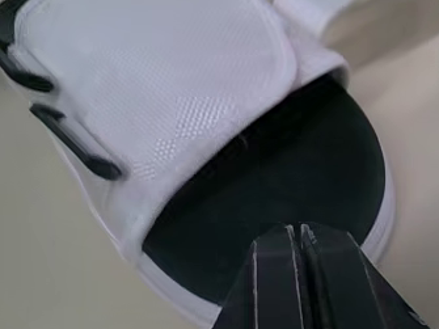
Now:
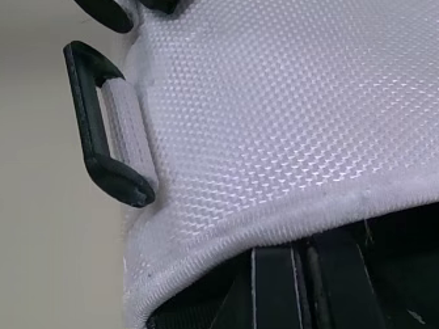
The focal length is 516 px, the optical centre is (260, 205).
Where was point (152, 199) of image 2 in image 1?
moved
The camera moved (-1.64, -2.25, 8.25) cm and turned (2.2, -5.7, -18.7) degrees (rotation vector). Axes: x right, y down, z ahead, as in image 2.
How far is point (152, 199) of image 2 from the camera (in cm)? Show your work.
Match in image 1: it moved, so can't triangulate
Depth ≈ 9.1 cm
